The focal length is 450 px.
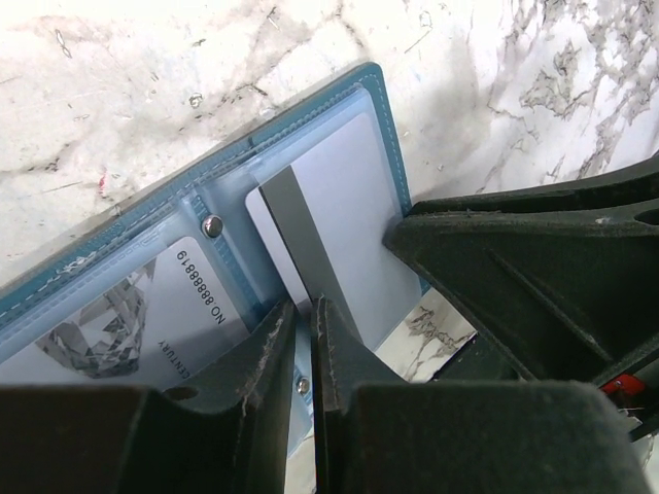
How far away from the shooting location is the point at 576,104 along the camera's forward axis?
280 millimetres

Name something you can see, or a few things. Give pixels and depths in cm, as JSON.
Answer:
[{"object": "silvery-grey card", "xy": [350, 207], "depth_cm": 15.6}, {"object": "diamond-print card", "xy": [103, 330], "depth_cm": 10.7}]

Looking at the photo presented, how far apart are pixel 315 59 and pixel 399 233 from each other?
0.065 metres

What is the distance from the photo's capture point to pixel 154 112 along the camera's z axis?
11.3 centimetres

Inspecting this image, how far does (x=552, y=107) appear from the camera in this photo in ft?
0.852

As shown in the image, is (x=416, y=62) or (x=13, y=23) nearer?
(x=13, y=23)

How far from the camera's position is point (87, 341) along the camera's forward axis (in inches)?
4.11

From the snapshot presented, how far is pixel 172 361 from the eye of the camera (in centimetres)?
12.1

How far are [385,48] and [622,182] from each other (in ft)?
0.307

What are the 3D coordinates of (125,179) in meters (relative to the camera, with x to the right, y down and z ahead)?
(-0.051, -0.017, 0.112)

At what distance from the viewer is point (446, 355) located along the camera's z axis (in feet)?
0.772

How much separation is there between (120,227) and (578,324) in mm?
134

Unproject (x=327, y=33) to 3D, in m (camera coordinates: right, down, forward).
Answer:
(-0.001, -0.069, 0.144)

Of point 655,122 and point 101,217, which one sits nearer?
point 101,217

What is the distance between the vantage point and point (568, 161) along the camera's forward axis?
290 mm

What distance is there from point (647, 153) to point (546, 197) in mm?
329

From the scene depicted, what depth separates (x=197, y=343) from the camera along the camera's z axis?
0.412ft

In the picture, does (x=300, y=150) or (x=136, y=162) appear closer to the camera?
(x=136, y=162)
